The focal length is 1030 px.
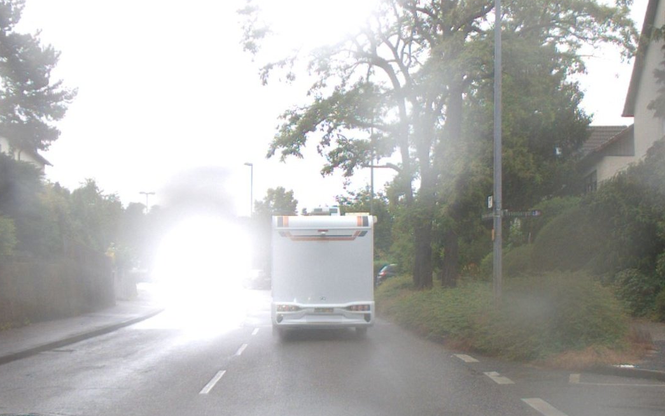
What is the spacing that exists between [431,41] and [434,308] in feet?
42.7

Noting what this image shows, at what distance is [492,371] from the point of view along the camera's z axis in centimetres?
1545

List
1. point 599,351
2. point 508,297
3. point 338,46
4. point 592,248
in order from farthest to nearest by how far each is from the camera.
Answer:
point 338,46, point 592,248, point 508,297, point 599,351

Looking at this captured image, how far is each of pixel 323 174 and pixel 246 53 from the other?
8090 millimetres

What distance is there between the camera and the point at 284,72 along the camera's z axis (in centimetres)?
3447

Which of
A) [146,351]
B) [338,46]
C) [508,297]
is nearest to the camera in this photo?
[146,351]

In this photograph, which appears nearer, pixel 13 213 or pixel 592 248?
pixel 13 213

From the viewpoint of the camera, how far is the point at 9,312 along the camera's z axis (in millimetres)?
24560

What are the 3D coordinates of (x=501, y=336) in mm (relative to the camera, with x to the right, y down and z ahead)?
(2983, 2159, 18165)

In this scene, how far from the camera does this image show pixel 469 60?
2591 cm

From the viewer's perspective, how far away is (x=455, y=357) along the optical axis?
1753cm

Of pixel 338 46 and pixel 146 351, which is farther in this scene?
pixel 338 46

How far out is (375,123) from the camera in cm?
3289

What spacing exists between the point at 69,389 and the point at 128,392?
75cm

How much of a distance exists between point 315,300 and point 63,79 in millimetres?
9733

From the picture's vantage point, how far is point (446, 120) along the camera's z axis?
3297 cm

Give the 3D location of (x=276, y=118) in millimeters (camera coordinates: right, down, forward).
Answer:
(-1709, -2581, 31395)

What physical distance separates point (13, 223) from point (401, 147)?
41.7 ft

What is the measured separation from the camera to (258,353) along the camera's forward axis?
18.7 metres

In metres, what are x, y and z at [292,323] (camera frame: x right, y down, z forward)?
(-0.85, 2.32, 21.62)

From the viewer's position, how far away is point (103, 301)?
122ft

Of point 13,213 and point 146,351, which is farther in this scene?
point 13,213

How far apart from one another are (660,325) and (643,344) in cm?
459
